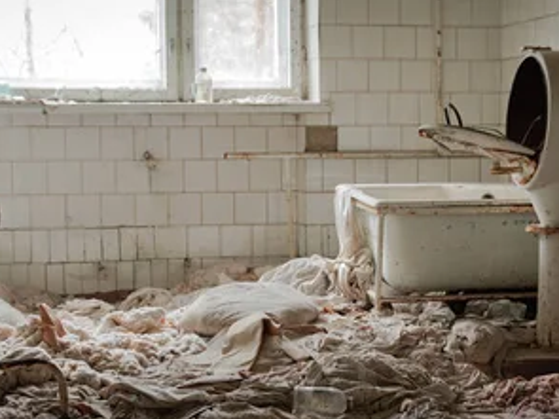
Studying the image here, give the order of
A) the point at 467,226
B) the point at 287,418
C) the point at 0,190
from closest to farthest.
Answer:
the point at 287,418 < the point at 467,226 < the point at 0,190

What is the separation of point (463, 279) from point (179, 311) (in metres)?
1.40

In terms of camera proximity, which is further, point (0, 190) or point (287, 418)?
point (0, 190)

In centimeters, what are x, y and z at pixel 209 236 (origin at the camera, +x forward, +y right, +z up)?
(594, -41, -15)

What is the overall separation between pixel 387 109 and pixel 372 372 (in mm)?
2646

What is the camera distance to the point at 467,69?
600 centimetres

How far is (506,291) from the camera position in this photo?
15.4ft

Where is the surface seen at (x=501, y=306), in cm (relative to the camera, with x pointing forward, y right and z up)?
(463, 102, -45)

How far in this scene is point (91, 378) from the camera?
3754 mm

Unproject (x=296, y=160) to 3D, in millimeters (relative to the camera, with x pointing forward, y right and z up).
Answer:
(5968, 101, 288)

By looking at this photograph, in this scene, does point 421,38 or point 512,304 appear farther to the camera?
point 421,38

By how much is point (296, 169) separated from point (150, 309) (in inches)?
56.0

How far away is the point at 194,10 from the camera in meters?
5.98

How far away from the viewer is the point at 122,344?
4.39 metres

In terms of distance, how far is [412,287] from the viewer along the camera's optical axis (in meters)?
4.67

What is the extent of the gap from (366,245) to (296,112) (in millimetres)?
1108

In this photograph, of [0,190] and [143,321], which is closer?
[143,321]

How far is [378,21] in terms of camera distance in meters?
5.92

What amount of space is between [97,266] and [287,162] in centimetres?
124

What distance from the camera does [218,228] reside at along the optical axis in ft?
19.5

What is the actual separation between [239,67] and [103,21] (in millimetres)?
830

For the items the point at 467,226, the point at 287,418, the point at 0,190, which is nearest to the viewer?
the point at 287,418

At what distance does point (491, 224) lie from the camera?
4613 mm
